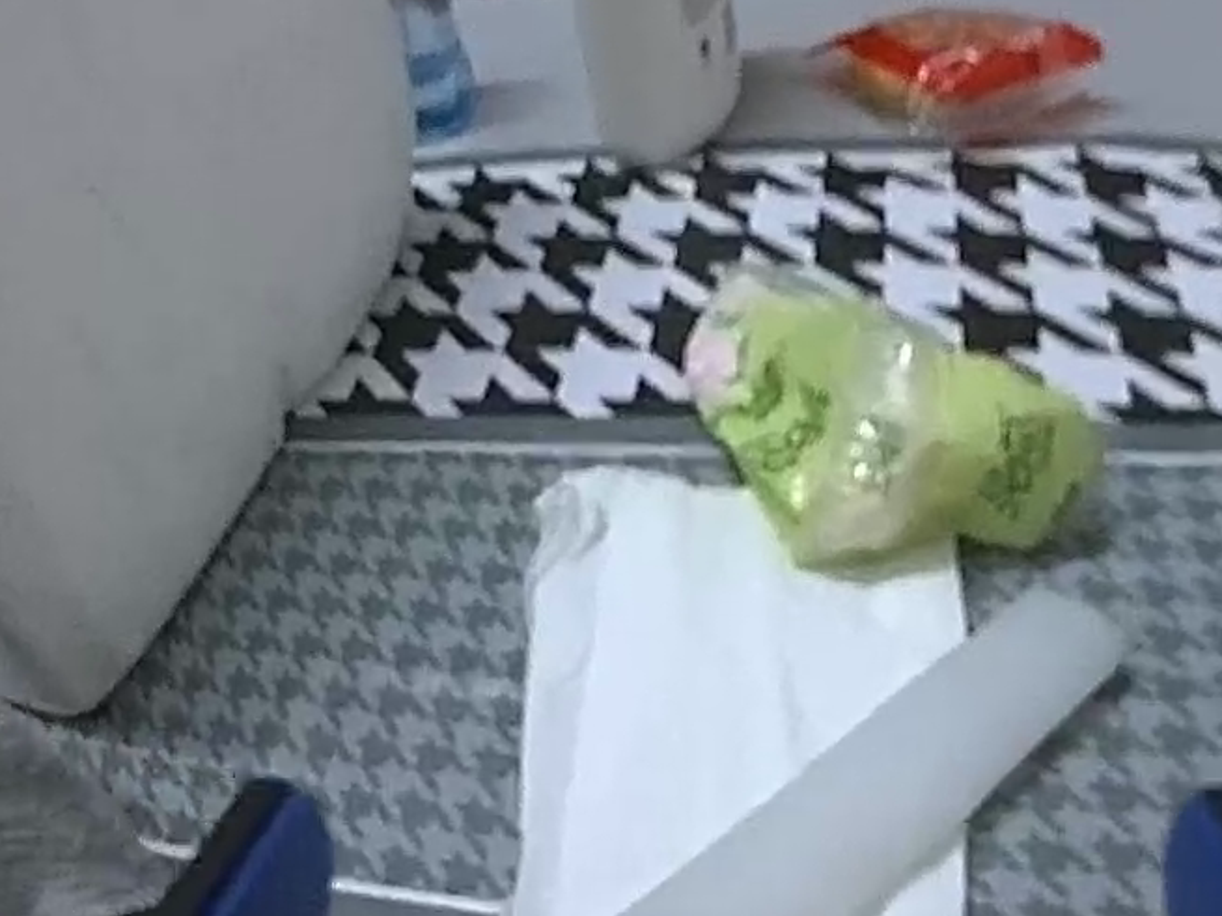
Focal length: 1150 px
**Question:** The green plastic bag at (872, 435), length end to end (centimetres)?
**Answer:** About 7.9 cm.

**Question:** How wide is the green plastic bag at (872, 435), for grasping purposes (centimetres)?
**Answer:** About 4.4 cm.

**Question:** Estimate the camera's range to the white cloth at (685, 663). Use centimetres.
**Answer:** About 18.6 cm.

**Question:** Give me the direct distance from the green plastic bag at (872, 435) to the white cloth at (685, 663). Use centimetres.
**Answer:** About 4.9 cm.

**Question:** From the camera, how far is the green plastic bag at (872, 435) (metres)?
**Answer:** About 0.190 m.

